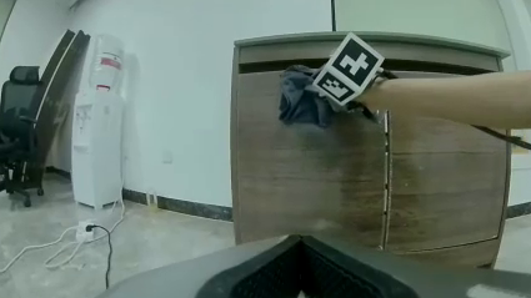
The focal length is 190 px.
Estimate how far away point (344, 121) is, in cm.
42.4
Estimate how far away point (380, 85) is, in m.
0.285
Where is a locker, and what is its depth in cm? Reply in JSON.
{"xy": [306, 186], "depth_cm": 43.6}
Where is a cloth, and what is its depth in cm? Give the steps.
Pixel: (300, 96)
Opposite edges: (307, 124), (310, 69)
Size in pixels = sqrt((310 - 307)^2 + (124 - 69)^2) = 55 px
True size: about 12.8 cm
Distance = focal length * true size / size in pixels = 190 * 12.8 / 55 = 44.2 cm
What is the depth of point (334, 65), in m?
0.251
